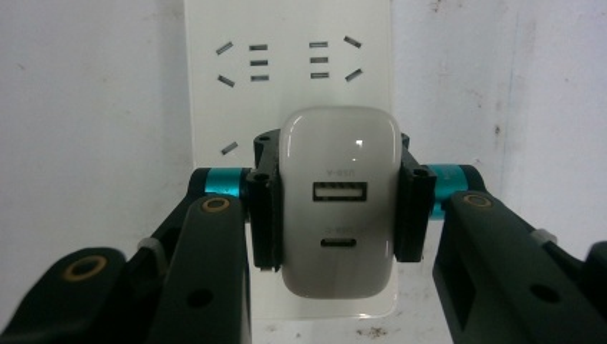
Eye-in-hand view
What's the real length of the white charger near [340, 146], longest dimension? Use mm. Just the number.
58
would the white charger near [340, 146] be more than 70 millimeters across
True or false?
False.
